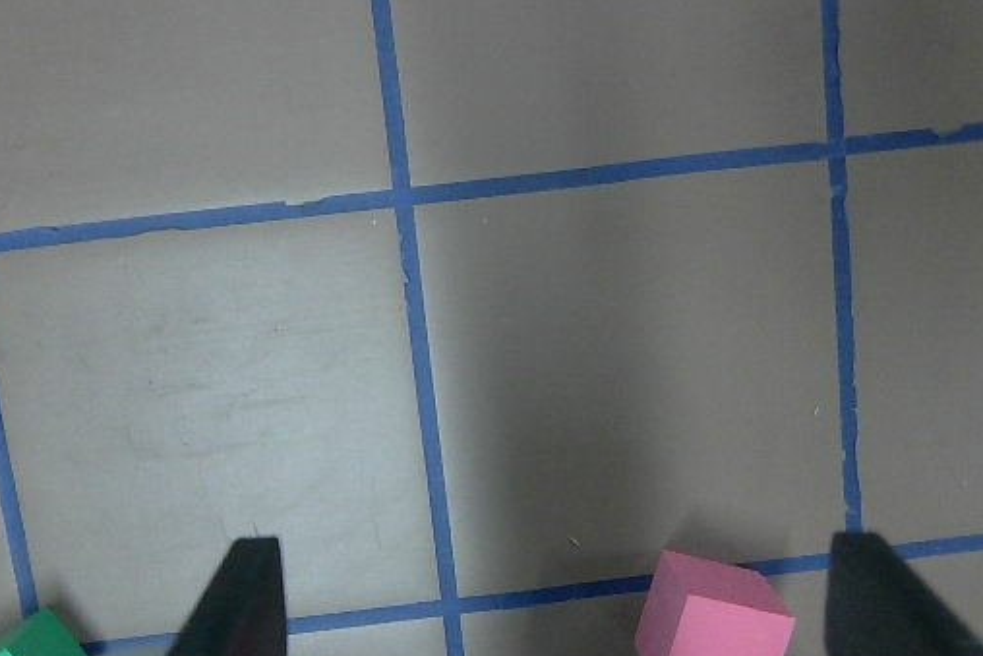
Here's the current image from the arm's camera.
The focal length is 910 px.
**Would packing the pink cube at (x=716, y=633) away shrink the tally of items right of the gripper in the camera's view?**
yes

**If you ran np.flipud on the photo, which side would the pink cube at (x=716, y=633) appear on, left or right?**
right

